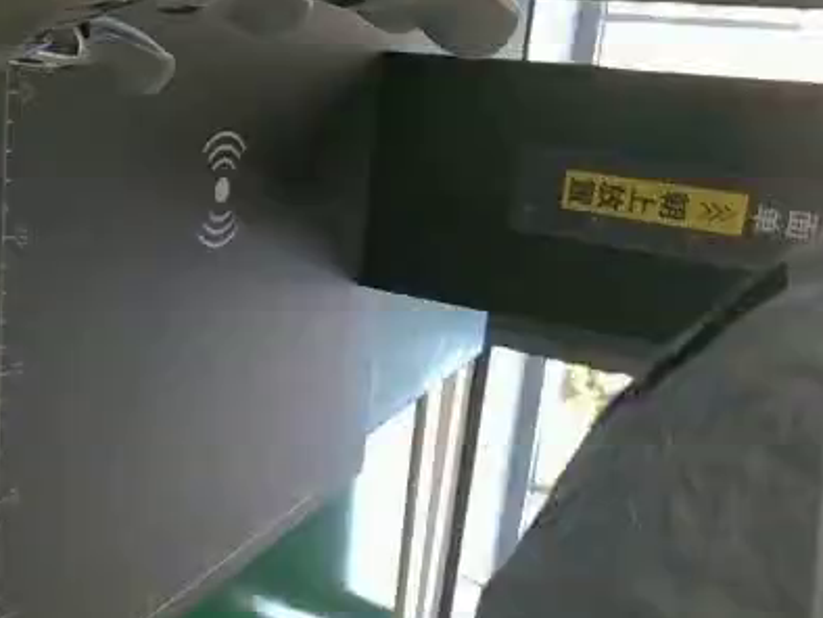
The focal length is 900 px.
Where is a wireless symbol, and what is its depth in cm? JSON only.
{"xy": [226, 149], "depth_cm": 41.8}
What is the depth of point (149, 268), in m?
0.381
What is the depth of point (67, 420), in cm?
34.9
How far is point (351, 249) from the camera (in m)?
0.566
